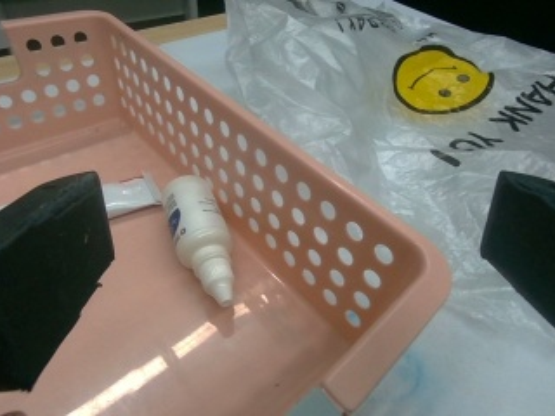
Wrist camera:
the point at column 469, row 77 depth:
37.4 centimetres
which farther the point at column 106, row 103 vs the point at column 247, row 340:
the point at column 106, row 103
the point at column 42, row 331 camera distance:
6.3 centimetres
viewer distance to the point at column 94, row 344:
18.1 centimetres
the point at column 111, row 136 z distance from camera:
30.0 centimetres
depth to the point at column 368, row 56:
34.2 centimetres
